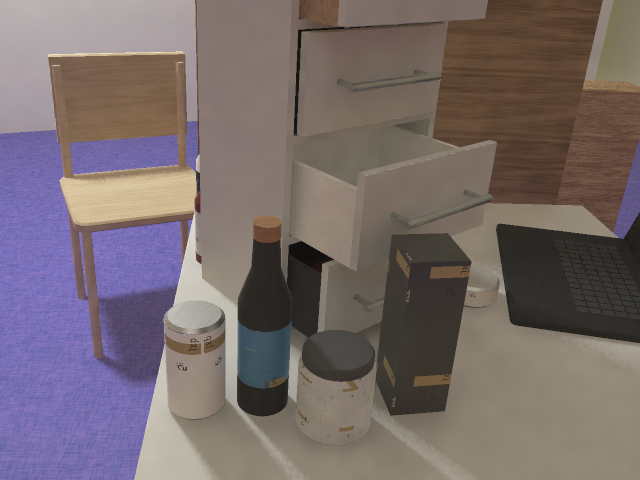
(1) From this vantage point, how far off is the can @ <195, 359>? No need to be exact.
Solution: 71cm
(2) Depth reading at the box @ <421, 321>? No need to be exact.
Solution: 72cm
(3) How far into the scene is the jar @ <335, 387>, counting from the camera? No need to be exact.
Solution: 69cm
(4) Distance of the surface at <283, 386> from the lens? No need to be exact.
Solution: 76cm
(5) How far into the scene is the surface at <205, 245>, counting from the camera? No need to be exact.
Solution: 101cm
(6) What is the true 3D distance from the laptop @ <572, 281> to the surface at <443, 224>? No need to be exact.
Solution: 34cm
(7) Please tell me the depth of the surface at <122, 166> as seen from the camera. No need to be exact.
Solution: 362cm
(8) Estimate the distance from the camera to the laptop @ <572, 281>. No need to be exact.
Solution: 108cm
